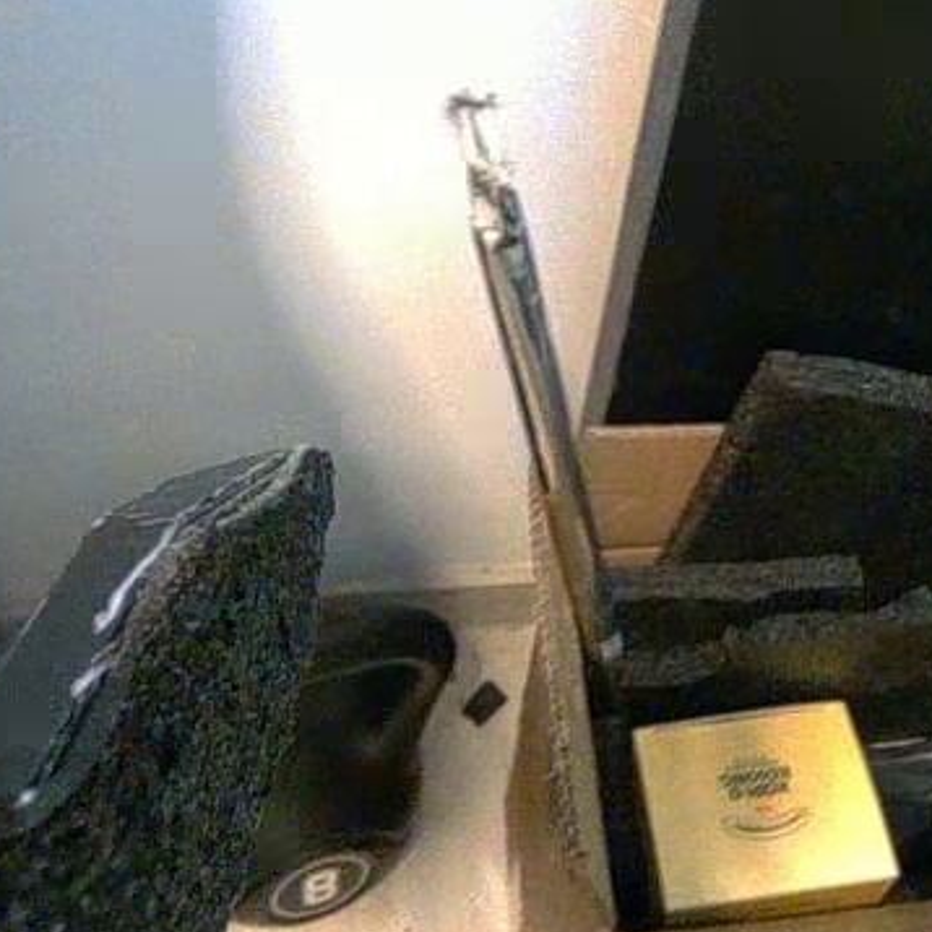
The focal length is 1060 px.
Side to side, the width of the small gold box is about 3.7 inches.
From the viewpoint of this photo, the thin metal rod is 15.0 inches away.
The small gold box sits 16.6 inches from the camera.
